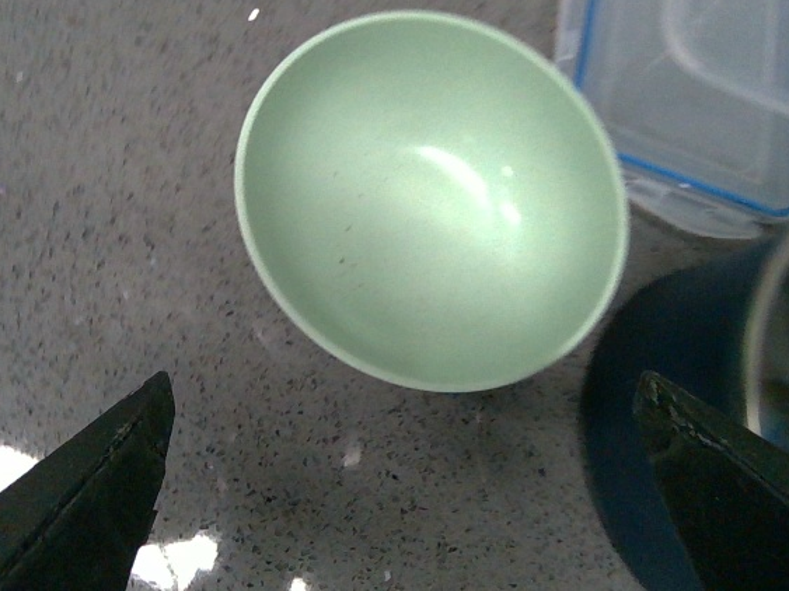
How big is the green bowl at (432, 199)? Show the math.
Real span ≈ 12.8 cm
Edges: (286, 57), (575, 345)
Span in pixels = √((575 − 286)² + (345 − 57)²) = 408 px
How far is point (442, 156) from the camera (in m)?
0.230
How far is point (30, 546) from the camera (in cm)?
6.3
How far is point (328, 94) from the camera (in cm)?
19.9
